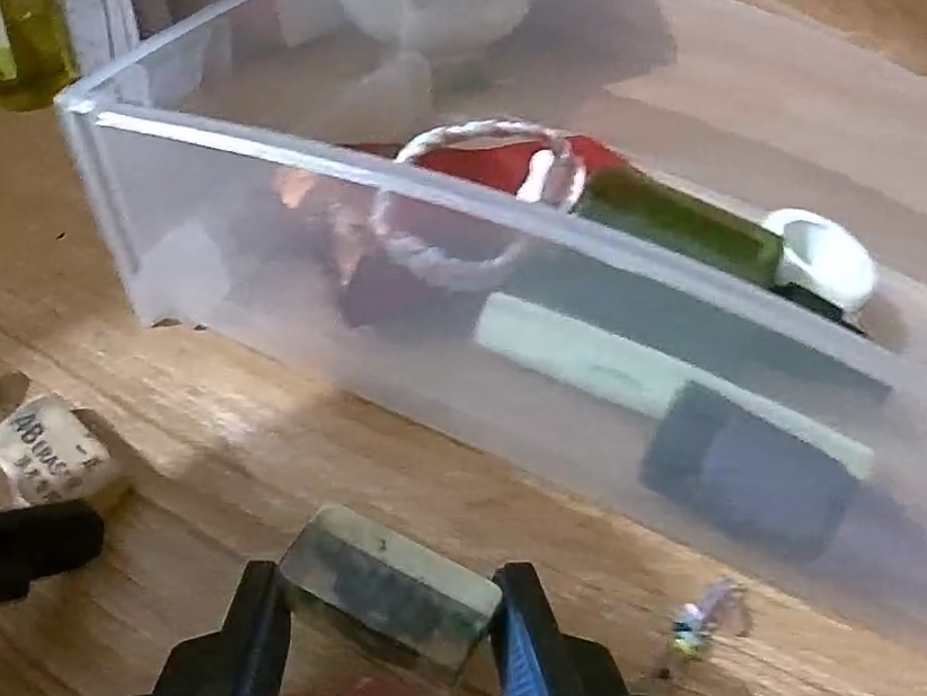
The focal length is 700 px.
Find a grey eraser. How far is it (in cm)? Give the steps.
Position in the image: (391, 596)
Endpoints: (292, 543), (484, 639)
Size in pixels = √((484 - 292)² + (639 - 543)²) = 215 px
Real size ≈ 3.5 cm
Distance = focal length × real size / size in pixels = 700 × 3.5 / 215 = 11.4 cm
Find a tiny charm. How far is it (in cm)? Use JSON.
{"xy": [702, 624], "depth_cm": 13.7}
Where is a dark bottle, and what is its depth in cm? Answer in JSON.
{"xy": [792, 489], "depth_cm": 11.7}
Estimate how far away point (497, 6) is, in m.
0.22
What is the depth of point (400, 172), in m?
0.11
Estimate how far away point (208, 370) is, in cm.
18.9
